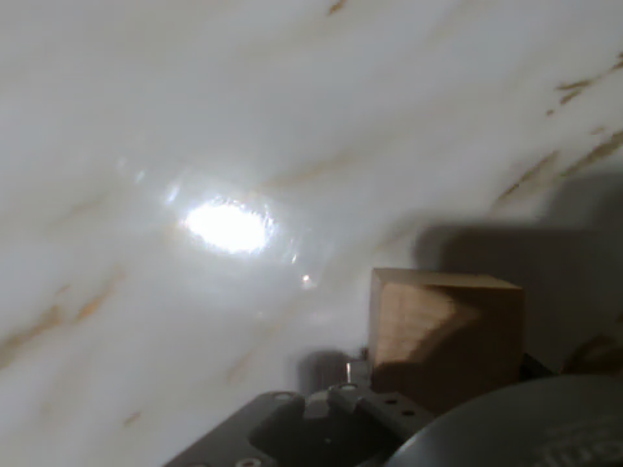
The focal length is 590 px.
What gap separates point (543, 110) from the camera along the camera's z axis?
0.793 feet

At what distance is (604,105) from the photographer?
24.1cm

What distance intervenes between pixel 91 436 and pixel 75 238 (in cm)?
8.0

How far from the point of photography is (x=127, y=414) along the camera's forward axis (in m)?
0.242

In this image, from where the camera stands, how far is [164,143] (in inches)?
9.61

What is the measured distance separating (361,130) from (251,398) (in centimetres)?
11.9

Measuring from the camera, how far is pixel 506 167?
0.242m

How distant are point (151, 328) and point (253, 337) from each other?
4.2 cm

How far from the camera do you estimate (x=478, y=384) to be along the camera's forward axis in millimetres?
165

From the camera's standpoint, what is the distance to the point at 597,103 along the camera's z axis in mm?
241

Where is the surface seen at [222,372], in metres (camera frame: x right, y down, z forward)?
(-0.036, 0.057, 0.242)

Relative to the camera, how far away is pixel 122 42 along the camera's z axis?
9.65 inches

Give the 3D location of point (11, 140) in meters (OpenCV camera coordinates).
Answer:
(-0.121, -0.037, 0.245)

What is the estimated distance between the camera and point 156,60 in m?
0.245

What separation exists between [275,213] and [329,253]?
0.090ft

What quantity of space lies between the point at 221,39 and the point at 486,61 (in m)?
0.110

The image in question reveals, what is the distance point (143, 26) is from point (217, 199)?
77 millimetres

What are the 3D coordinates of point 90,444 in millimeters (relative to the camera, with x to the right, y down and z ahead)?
(-89, 85, 242)
